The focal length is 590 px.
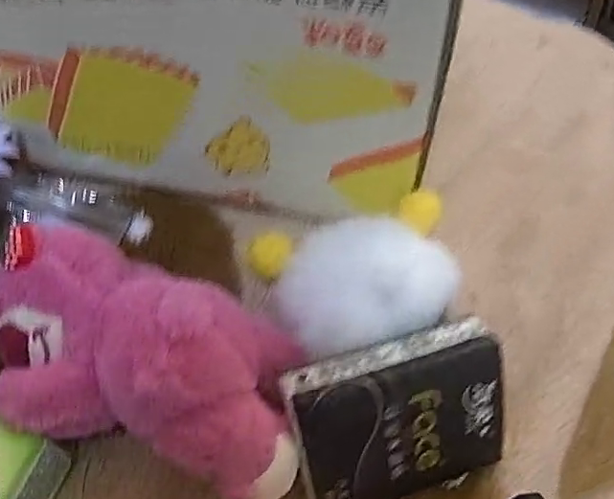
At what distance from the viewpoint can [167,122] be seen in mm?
207

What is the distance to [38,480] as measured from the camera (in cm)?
15.7

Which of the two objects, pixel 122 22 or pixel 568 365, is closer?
pixel 122 22

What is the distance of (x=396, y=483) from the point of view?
0.163 metres

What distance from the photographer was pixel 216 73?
18.4 cm

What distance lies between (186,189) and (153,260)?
3.1cm

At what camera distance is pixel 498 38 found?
0.327 meters

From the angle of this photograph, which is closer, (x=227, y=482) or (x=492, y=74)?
(x=227, y=482)

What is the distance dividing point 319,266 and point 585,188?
0.492 ft

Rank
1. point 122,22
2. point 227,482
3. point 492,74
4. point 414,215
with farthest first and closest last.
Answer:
point 492,74, point 414,215, point 122,22, point 227,482

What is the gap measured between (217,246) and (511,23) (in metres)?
0.245

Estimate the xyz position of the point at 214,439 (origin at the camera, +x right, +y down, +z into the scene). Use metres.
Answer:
(-0.024, 0.049, 0.147)

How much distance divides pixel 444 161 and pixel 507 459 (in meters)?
0.135

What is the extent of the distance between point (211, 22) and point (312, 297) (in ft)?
0.294

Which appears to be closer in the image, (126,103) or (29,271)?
(29,271)

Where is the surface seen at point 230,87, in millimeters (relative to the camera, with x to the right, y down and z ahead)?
(-24, -53, 188)

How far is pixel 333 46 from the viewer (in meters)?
0.168

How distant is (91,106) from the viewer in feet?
0.682

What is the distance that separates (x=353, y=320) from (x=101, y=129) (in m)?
0.123

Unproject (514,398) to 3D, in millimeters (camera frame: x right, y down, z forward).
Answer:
(73, 50, 193)

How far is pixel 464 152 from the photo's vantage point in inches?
10.44

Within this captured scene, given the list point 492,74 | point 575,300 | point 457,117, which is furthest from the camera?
point 492,74

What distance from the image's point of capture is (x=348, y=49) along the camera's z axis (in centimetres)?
16.7
